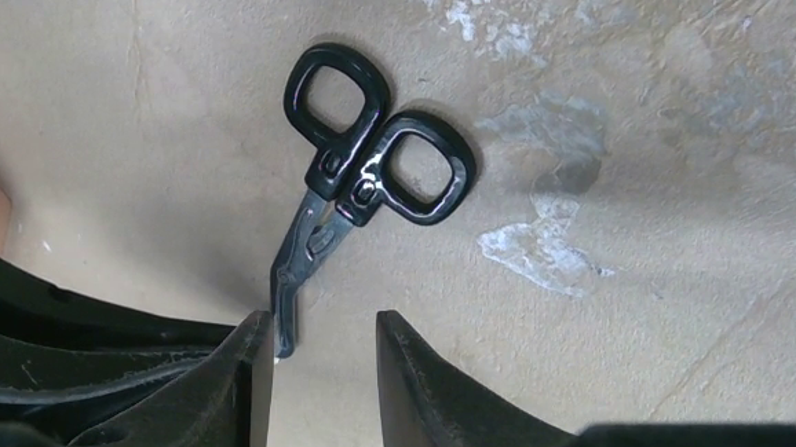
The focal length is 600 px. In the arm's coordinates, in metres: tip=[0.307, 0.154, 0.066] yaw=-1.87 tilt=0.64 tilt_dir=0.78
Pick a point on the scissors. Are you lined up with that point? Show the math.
Scissors: pixel (354, 184)
Going straight down, the gripper lands at: (414, 228)
Error right in the picture ≈ -0.020 m
Error up in the picture ≈ 0.010 m
Picture right, in the arm's axes = (cos(yaw), sin(yaw)) = (cos(-1.87), sin(-1.87)) = (-0.295, -0.956)
Picture up, in the arm's axes = (-sin(yaw), cos(yaw)) = (0.956, -0.295)
Move = error right * picture right + error up * picture up = -0.020 * (-0.295, -0.956) + 0.010 * (0.956, -0.295) = (0.015, 0.016) m
Target = tip + move = (0.307, 0.154) + (0.015, 0.016) = (0.322, 0.170) m
Distance to move = sqrt(0.015^2 + 0.016^2) = 0.022 m
Lined up (within 0.02 m)? 0.022 >= 0.02, so no
